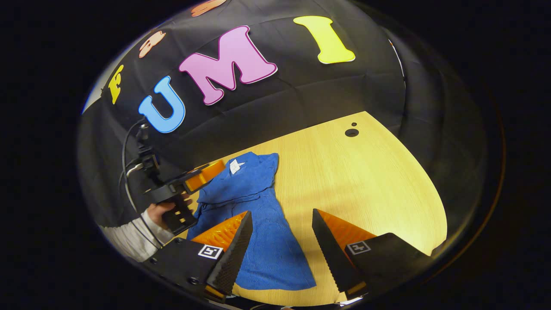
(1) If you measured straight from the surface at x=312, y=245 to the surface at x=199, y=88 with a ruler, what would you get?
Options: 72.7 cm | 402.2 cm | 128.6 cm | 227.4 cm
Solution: 72.7 cm
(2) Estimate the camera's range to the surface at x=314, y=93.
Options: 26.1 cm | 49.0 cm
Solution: 49.0 cm
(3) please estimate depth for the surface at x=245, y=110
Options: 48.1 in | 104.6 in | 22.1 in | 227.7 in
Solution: 22.1 in
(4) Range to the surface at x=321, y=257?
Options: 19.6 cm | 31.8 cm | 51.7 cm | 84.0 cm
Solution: 19.6 cm
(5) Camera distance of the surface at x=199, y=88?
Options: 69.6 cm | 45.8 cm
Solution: 45.8 cm
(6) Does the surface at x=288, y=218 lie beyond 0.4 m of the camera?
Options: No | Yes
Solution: No
